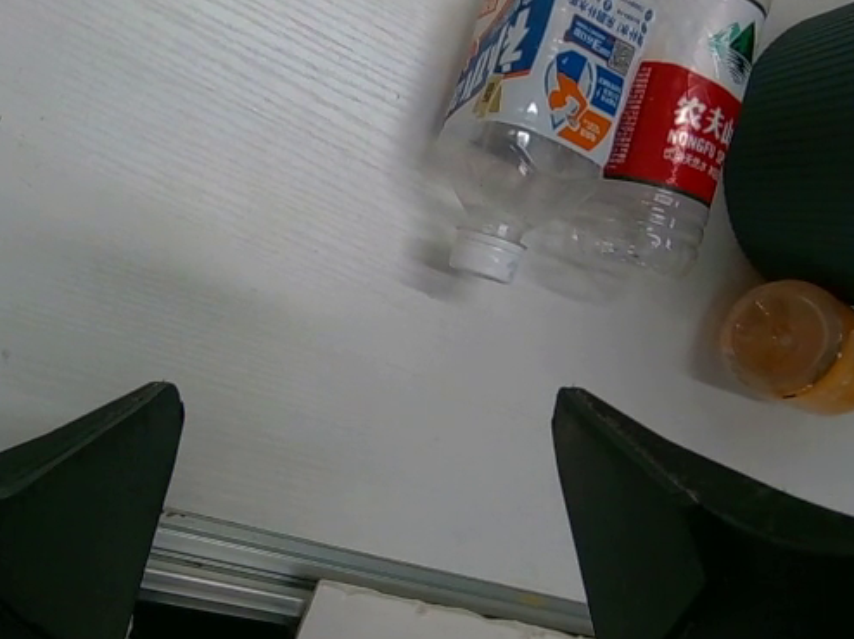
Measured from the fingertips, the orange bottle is 28.6 centimetres away.
